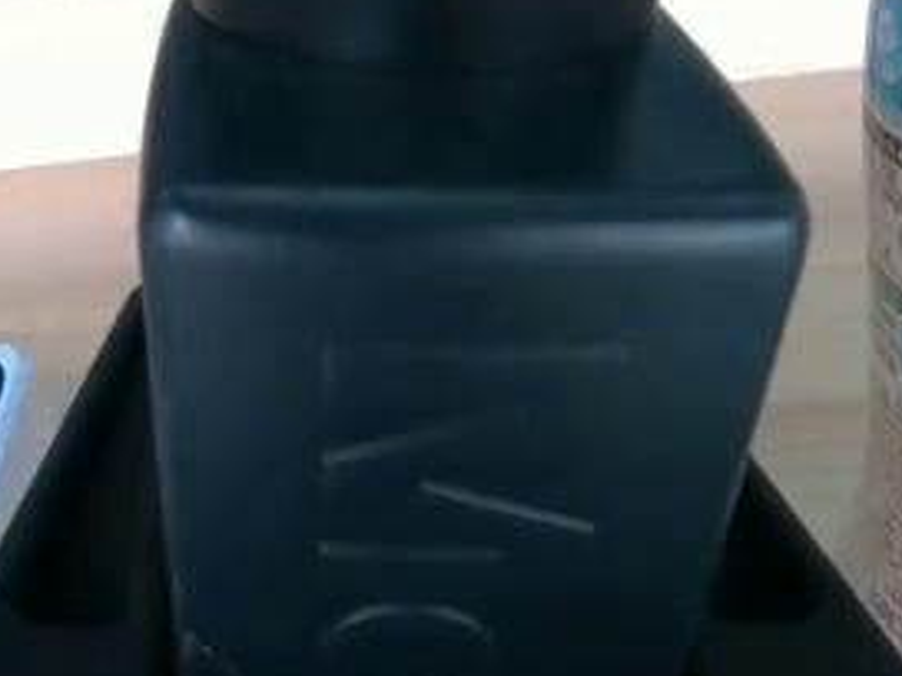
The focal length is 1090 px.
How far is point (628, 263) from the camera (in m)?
0.057
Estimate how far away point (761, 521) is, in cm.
9.3
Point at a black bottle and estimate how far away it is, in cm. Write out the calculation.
Position in the image: (475, 203)
Edge pixels: (147, 280), (794, 280)
Span in pixels = 794 − 147 = 647 px
Physical span ≈ 3.5 cm
Distance from the camera = focal length × physical span ÷ span in pixels = 1090 × 3.5 ÷ 647 = 5.9 cm
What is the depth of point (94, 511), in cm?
9.0
